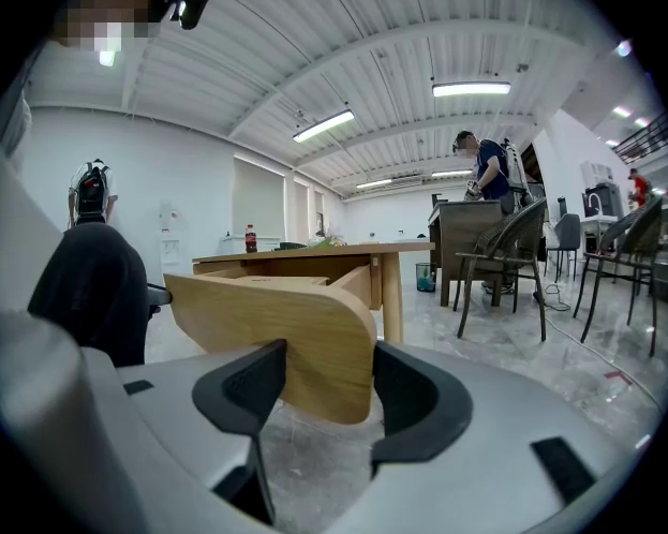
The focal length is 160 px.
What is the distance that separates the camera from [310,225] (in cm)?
497.7

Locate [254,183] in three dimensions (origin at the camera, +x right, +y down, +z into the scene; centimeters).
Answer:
(-175.8, -184.5, 314.8)

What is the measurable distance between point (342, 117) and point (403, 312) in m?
2.828

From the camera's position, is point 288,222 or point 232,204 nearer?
point 232,204

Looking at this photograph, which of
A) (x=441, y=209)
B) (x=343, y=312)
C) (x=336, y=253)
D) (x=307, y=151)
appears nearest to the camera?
(x=343, y=312)

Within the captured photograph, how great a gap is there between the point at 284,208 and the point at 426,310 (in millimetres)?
3986

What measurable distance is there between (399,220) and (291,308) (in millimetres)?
5855

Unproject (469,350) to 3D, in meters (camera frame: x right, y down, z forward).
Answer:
(0.589, 0.364, 0.548)

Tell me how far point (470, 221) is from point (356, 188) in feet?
17.691

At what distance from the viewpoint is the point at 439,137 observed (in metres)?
2.753

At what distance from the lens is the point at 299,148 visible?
330.4cm

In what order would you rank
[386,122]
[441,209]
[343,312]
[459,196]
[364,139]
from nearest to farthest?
[343,312]
[441,209]
[386,122]
[364,139]
[459,196]

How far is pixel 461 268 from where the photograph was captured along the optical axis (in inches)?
35.90

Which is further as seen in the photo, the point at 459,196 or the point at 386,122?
the point at 459,196

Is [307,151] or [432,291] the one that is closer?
[432,291]

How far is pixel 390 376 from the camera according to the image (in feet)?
0.239

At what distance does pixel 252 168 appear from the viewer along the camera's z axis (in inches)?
120.19

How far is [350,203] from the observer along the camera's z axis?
19.877 feet

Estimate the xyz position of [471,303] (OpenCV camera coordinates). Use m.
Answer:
(1.063, 0.290, 1.033)

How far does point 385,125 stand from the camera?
2.573 m

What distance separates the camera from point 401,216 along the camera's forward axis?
518.3 centimetres

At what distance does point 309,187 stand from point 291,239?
1980mm

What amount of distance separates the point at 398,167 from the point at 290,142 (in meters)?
3.112
